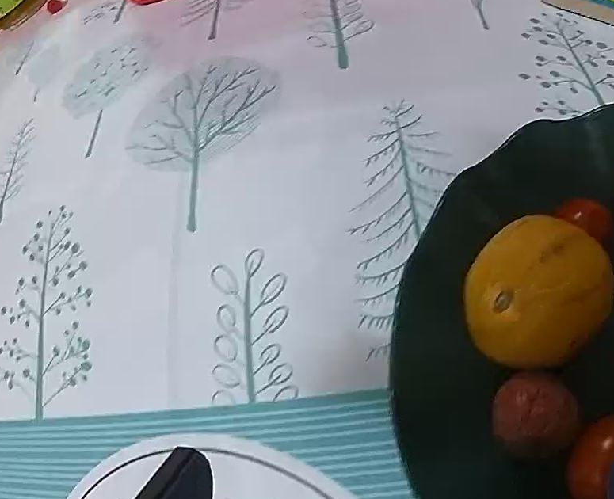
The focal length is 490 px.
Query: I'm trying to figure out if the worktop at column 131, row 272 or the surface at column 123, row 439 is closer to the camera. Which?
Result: surface at column 123, row 439
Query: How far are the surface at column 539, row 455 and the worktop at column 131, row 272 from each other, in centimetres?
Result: 20.5
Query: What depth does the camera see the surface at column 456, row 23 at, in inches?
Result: 10.5
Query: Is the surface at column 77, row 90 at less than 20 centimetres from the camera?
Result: no
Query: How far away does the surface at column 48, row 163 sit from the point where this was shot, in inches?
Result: 11.8
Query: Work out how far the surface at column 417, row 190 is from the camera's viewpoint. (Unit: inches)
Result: 8.7
